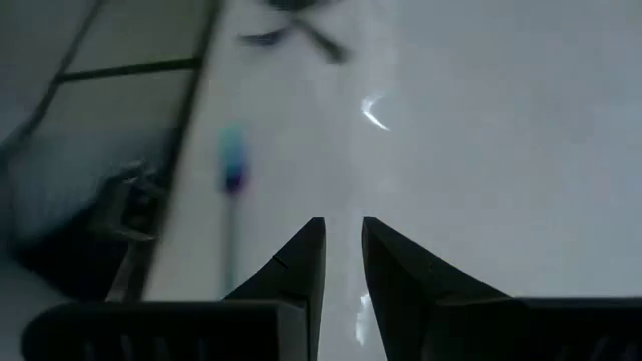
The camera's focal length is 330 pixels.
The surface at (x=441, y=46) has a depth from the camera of 0.306 meters.
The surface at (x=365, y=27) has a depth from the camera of 0.339 meters.
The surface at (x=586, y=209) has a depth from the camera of 0.219 meters.
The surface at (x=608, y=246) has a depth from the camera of 0.207 meters.
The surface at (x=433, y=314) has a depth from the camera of 0.060 meters.
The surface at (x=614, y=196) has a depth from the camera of 0.218 meters.
